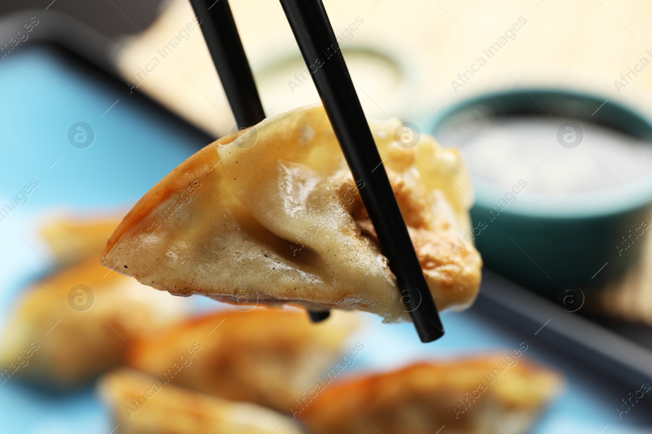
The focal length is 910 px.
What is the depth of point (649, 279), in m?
0.36
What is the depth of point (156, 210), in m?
0.18
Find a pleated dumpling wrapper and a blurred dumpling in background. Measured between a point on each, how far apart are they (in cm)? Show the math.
Pleated dumpling wrapper: pixel (298, 222), depth ≈ 19.3 cm
Blurred dumpling in background: pixel (246, 353), depth ≈ 32.9 cm
Difference in the image plane ≈ 5.3 cm
Depth difference = 32.9 - 19.3 = 13.6 cm
Distance = √(difference in the image plane² + depth difference²) = √(5.3² + 13.6²) = 14.6 cm
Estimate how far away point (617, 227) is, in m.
0.33
